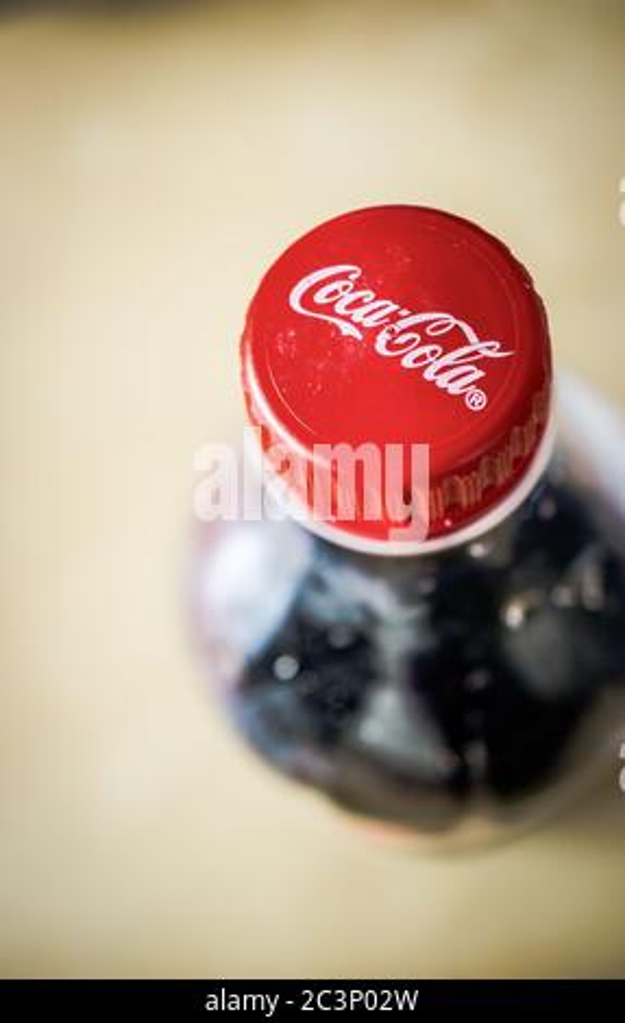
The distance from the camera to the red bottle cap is 177 mm.
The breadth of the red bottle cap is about 30 mm.
